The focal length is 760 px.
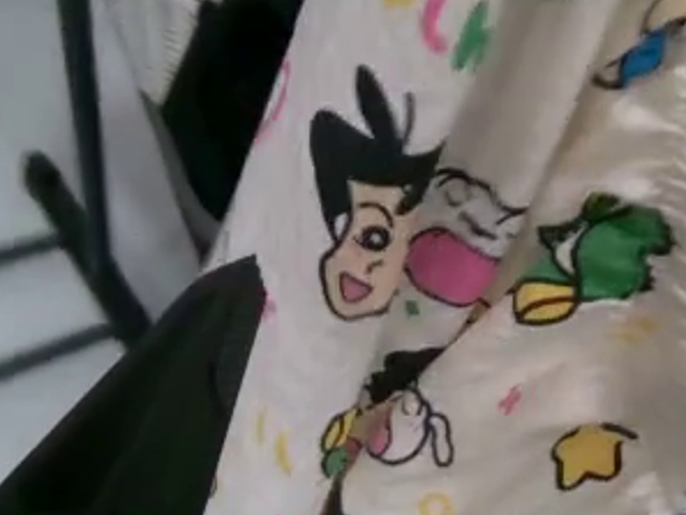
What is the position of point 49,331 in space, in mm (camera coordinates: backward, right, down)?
(-899, -316, 84)

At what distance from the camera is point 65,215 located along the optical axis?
0.975 m

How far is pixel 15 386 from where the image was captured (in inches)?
33.50

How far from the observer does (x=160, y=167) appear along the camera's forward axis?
3.559ft

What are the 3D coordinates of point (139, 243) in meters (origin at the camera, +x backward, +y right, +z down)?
(-0.995, -0.244, -0.015)

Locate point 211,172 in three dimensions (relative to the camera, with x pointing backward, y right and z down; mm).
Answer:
(-558, -88, -59)

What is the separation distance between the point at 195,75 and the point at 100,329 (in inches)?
18.66

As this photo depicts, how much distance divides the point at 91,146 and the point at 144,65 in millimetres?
138

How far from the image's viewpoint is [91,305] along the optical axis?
3.042 ft

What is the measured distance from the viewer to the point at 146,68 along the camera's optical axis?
2.165 feet

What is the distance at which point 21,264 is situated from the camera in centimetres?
94.8

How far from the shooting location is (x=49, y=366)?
2.860ft

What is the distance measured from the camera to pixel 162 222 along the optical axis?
1023mm

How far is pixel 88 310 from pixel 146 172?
23.7 centimetres

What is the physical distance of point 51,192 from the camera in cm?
99.1
